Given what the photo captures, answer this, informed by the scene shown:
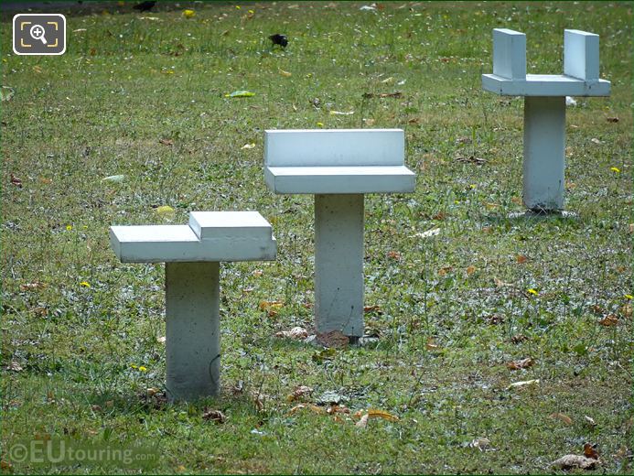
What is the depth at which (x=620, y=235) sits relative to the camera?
18609 mm

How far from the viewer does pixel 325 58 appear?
33.3 metres

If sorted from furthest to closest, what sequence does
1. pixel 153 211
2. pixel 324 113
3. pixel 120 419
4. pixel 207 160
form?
pixel 324 113 > pixel 207 160 > pixel 153 211 > pixel 120 419

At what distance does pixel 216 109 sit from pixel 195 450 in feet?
56.2

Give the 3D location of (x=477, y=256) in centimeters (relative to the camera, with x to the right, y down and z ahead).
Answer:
(119, 14, 1737)

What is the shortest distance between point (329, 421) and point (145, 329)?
2.95 meters

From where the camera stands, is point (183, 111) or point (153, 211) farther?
point (183, 111)

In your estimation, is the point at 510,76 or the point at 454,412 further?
the point at 510,76

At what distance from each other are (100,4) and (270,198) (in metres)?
21.7

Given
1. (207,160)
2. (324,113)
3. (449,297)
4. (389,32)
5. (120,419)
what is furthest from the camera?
(389,32)

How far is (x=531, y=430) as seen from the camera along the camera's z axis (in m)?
11.2

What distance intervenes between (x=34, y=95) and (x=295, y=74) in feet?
16.1

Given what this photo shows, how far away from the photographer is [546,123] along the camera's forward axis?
20.1 metres

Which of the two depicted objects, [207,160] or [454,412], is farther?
[207,160]

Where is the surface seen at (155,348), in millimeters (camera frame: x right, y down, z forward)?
(-926, 630, 13336)

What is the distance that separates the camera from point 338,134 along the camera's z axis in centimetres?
1441

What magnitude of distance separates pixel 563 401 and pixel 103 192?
8.91 metres

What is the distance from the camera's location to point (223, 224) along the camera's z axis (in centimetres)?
1159

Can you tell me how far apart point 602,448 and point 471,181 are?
36.8ft

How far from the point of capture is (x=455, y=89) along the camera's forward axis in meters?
30.2

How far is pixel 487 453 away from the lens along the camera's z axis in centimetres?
1069

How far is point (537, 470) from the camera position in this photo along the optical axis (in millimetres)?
10437

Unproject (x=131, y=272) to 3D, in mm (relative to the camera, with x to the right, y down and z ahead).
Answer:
(-1287, 238, 16172)
